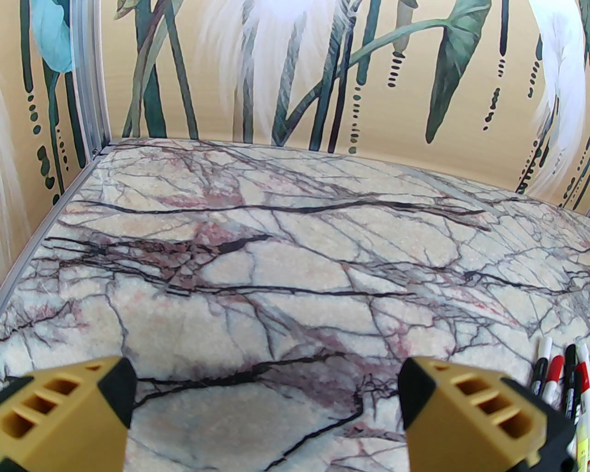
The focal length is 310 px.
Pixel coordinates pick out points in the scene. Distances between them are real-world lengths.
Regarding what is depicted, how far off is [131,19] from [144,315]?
381 mm

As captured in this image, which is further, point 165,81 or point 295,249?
point 165,81

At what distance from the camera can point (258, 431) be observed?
6.03 inches

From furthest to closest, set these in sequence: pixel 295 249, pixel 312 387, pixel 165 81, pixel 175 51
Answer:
pixel 165 81
pixel 175 51
pixel 295 249
pixel 312 387

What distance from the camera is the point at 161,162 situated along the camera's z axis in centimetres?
35.8

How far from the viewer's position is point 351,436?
152 millimetres

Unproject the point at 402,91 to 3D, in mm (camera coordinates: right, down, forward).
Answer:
(188, -191, 371)

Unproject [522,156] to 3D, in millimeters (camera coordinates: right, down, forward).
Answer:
(475, -130, 404)

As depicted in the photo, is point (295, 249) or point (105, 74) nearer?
point (295, 249)

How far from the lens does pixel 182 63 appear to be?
36.4cm

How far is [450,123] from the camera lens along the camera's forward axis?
0.391m

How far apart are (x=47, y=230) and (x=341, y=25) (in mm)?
419

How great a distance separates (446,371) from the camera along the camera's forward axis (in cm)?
7.0

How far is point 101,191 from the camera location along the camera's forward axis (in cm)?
30.7

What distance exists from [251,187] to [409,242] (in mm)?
177

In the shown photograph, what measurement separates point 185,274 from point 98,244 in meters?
0.091

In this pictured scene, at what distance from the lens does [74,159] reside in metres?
0.391

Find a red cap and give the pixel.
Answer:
[555, 366]

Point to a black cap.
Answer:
[570,355]
